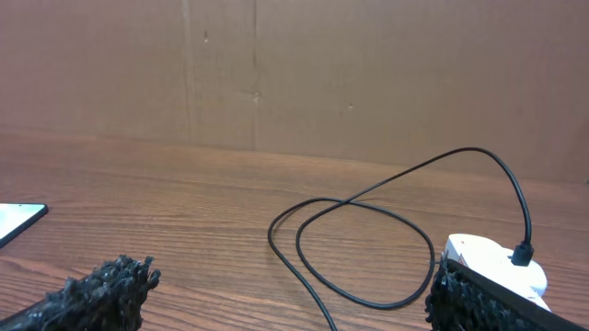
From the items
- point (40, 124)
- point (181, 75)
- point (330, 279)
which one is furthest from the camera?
point (40, 124)

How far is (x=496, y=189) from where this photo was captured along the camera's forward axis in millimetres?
528

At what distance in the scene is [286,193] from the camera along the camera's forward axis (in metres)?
0.490

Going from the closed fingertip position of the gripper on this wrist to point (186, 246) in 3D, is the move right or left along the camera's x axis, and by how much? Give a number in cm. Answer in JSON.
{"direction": "left", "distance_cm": 13.0}

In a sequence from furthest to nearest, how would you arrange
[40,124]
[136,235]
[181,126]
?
[40,124]
[181,126]
[136,235]

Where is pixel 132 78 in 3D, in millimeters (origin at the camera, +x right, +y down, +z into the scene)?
(-333, -180, 622)

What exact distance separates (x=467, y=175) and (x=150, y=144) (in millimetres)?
659

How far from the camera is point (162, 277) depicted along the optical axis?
0.324m

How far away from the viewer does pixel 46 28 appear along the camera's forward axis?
1.990ft

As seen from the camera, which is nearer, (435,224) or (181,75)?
(435,224)

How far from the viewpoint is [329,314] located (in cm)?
28.2

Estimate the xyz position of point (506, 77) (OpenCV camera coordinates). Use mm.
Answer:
(377, -152, 520)

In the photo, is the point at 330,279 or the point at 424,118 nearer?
the point at 330,279

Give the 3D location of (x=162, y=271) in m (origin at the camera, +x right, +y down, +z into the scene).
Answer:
(-0.144, 0.120, 0.331)

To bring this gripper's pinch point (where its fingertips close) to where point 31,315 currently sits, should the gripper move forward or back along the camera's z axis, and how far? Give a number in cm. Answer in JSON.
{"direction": "back", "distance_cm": 3.8}

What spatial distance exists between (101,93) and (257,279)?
567mm

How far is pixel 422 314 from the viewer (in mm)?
292

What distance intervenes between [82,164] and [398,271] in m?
0.576

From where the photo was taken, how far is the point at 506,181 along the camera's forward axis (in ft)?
1.833

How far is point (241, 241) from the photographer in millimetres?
381

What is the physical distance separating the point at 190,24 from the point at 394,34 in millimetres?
377

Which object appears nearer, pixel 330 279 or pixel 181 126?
pixel 330 279

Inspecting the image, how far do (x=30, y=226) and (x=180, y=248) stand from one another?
21.1cm

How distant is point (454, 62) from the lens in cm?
52.4

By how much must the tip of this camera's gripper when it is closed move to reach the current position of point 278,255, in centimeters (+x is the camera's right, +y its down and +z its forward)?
(-1.6, 7.1, 25.2)

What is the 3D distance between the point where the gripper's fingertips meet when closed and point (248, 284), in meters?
0.249

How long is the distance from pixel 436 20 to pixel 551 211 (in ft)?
1.189
